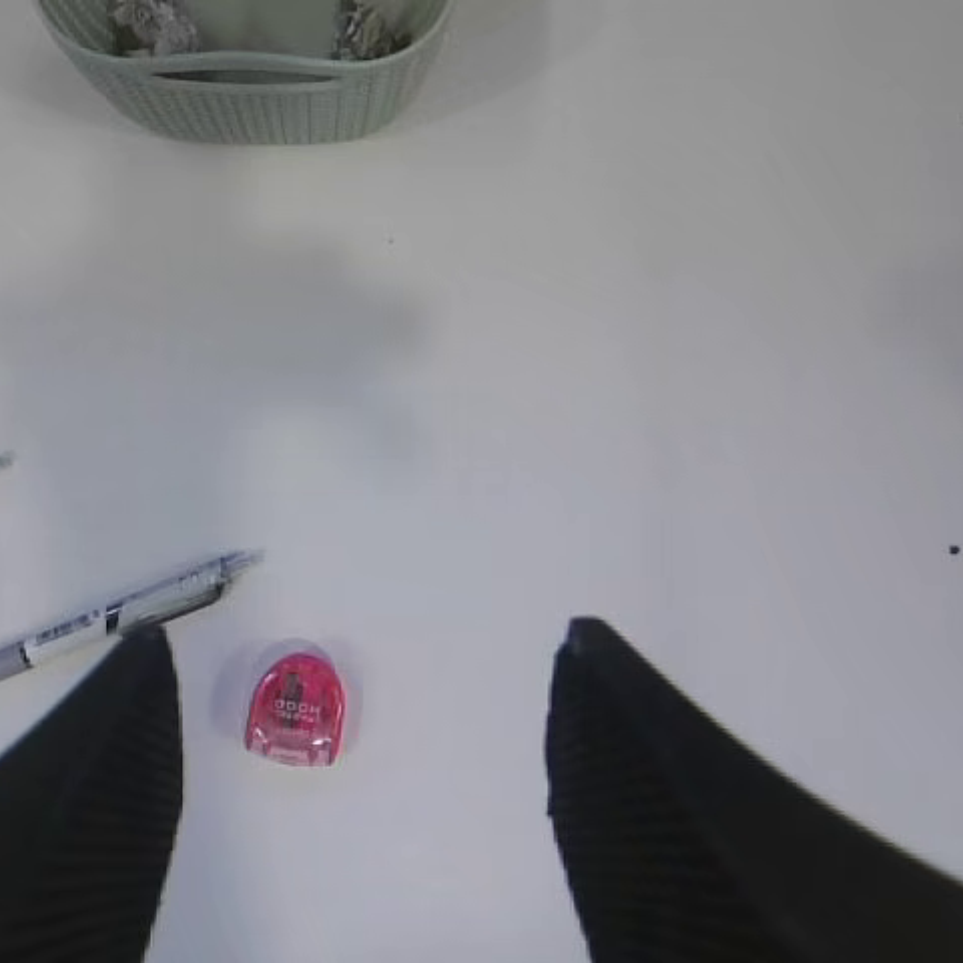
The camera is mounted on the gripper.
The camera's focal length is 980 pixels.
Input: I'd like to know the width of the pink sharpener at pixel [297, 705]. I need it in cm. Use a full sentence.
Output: In reality, the pink sharpener at pixel [297, 705] is 3.7 centimetres wide.
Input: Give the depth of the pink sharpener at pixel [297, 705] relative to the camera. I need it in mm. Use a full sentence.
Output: Seen from the camera, the pink sharpener at pixel [297, 705] lies at a depth of 378 millimetres.
